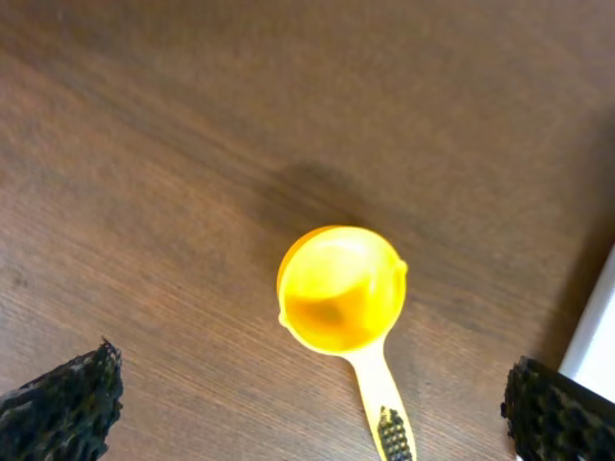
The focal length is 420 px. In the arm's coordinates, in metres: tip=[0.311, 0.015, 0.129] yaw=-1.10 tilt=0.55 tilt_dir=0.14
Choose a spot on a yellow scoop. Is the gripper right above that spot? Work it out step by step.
Yellow scoop: pixel (341, 274)
Going straight down, the gripper lands at: (270, 307)
Offset right in the image ≈ 0.039 m
Offset up in the image ≈ 0.019 m
Image right, in the arm's axes = (cos(yaw), sin(yaw)) = (cos(-1.10), sin(-1.10)) = (0.454, -0.891)
Image up, in the arm's axes = (-sin(yaw), cos(yaw)) = (0.891, 0.454)
Move = offset right · image right + offset up · image up = 0.039 · (0.454, -0.891) + 0.019 · (0.891, 0.454) = (0.035, -0.026) m
Goal = tip + move = (0.311, 0.015) + (0.035, -0.026) = (0.346, -0.011) m
Distance to move = √(0.035² + (-0.026)²) = 0.044 m
Lined up (within 0.02 m)? 0.044 ≥ 0.02, so no
